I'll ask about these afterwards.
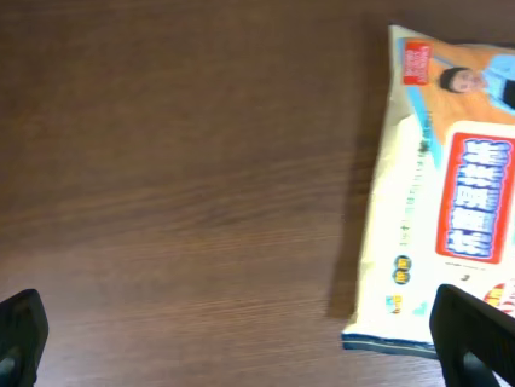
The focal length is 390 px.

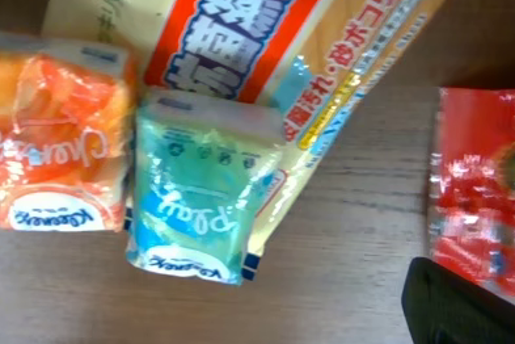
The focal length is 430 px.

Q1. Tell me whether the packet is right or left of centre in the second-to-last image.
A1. Right

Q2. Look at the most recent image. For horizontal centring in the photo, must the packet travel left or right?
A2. Right

